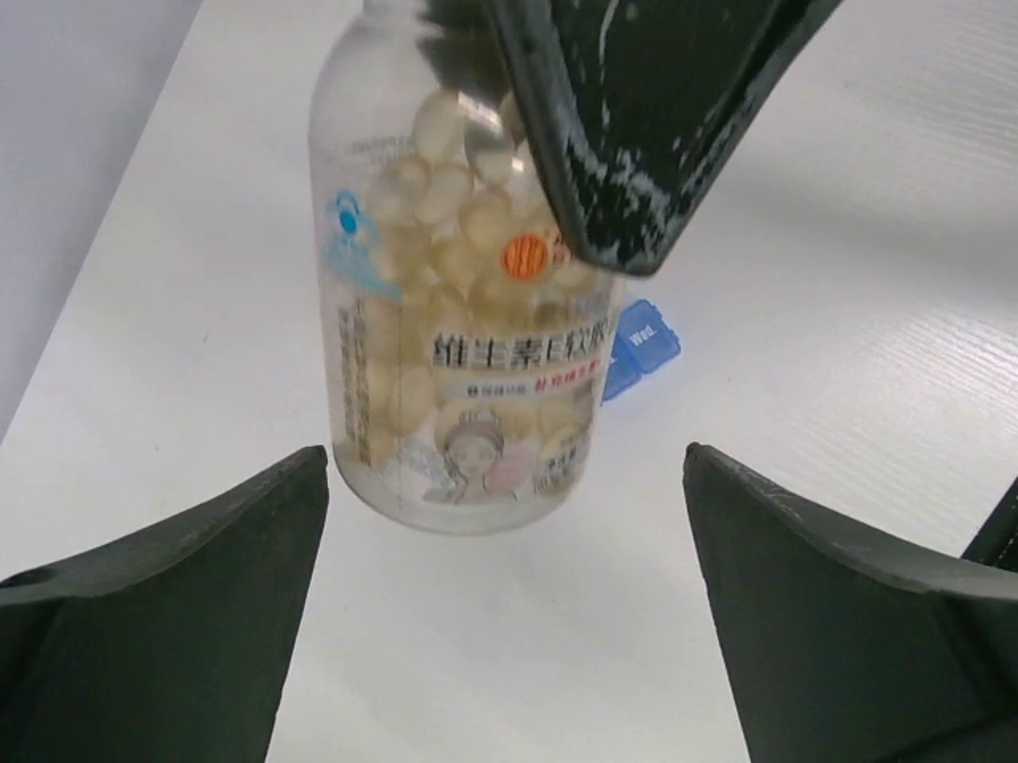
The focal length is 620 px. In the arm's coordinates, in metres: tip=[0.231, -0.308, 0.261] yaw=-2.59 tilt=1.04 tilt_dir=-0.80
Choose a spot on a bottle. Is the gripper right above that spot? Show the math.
Bottle: at (468, 333)
Spot straight below the gripper: (503, 456)
Error right in the picture ≈ 0.017 m (measured parallel to the ground, though from here the point appears left of the landing spot)
Error up in the picture ≈ 0.019 m
Picture right, in the arm's axes = (cos(yaw), sin(yaw)) = (cos(-2.59), sin(-2.59)) = (-0.852, -0.524)
Picture up, in the arm's axes = (-sin(yaw), cos(yaw)) = (0.524, -0.852)
Move = error right × picture right + error up × picture up = 0.017 × (-0.852, -0.524) + 0.019 × (0.524, -0.852) = (-0.005, -0.025) m
Target = tip + move = (0.231, -0.308) + (-0.005, -0.025) = (0.226, -0.333) m
Distance to move = √((-0.005)² + (-0.025)²) = 0.025 m
Lined up (within 0.02 m)? 0.025 ≥ 0.02, so no
